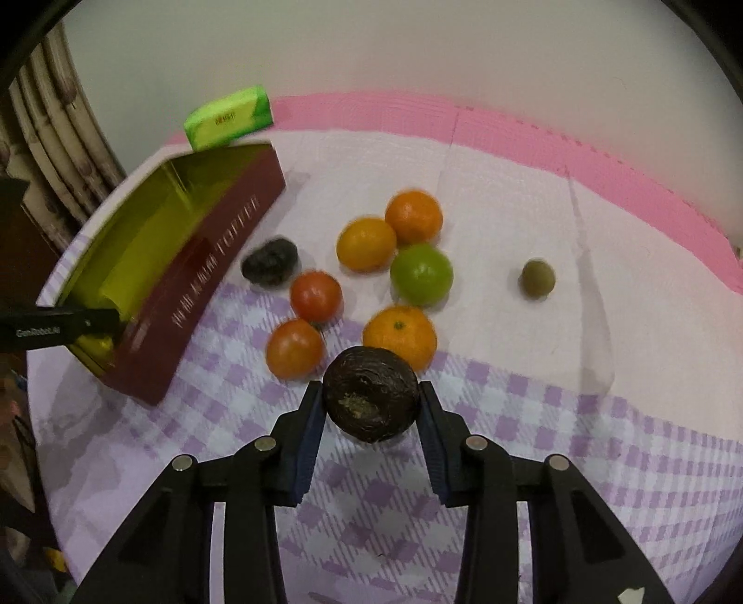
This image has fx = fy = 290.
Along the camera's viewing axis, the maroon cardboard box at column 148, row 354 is 5.4 inches out.
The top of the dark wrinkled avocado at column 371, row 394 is 1.9 inches above the work surface.
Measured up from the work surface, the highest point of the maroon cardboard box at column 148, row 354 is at 1.8 inches.
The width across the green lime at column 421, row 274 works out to 1.4 inches.
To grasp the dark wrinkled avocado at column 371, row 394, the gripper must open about 1.5 inches.
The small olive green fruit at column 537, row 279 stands 0.8 inches high.
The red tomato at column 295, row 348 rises 1.1 inches from the work surface.
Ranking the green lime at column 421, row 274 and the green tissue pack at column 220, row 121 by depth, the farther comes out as the green tissue pack.
